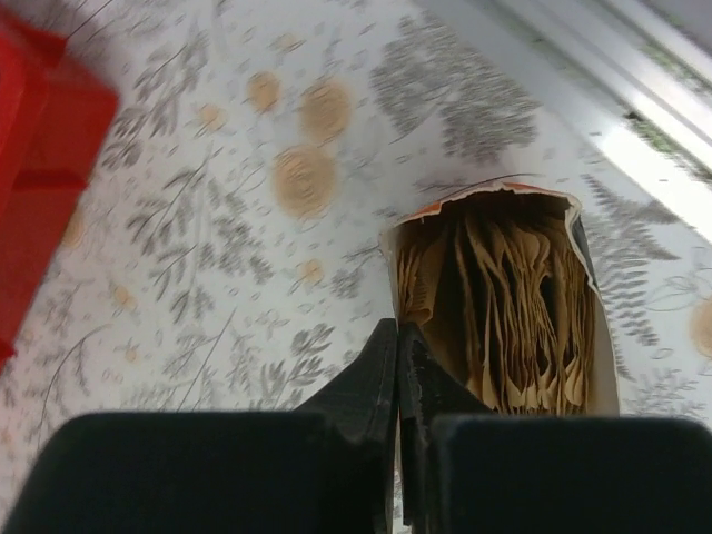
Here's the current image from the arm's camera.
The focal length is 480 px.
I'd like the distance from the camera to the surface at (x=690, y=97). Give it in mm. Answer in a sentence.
Relative to the camera, the surface at (x=690, y=97) sits at a depth of 241 mm.
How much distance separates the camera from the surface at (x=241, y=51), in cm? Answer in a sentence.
In camera coordinates, the surface at (x=241, y=51) has a depth of 27.7 cm.
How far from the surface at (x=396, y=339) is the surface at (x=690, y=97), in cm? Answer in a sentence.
Going straight from the surface at (x=690, y=97) to the surface at (x=396, y=339) covers 23.4 cm.
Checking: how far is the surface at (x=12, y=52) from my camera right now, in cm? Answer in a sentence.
Relative to the camera, the surface at (x=12, y=52) sits at a depth of 23.0 cm.
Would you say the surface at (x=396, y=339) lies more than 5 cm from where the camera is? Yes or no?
yes
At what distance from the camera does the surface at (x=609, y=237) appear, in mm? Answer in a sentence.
The surface at (x=609, y=237) lies at roughly 230 mm from the camera.
